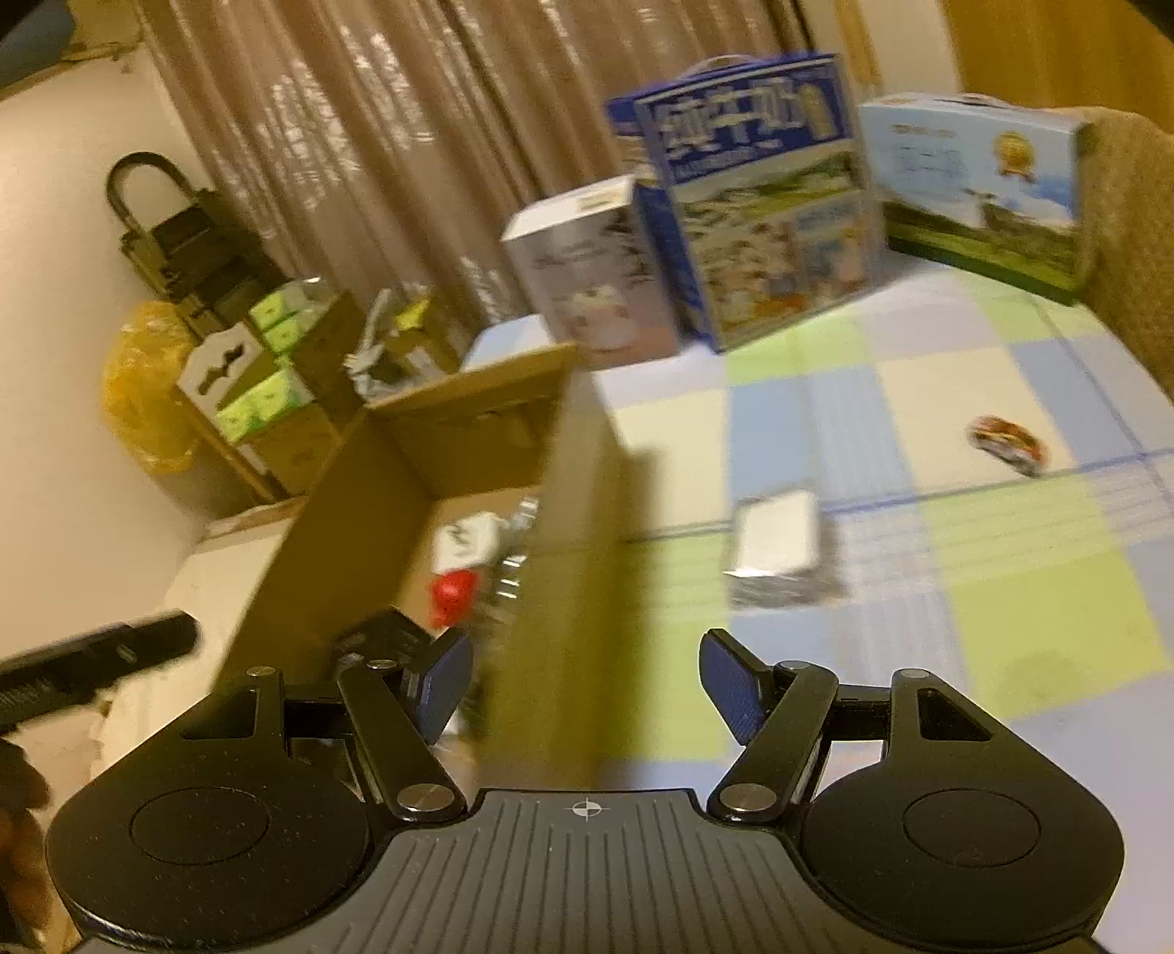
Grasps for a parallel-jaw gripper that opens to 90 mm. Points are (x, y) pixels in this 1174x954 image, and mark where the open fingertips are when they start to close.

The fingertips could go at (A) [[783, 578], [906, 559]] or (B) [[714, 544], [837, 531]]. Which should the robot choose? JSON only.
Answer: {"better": "B", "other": "finger_hits_object"}

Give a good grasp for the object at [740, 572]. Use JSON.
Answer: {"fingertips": [[715, 566], [836, 544]]}

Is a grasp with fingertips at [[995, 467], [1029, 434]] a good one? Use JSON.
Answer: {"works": true}

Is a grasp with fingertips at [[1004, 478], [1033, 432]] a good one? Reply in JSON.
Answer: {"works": true}

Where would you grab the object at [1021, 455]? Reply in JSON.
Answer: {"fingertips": [[965, 430], [1049, 463]]}

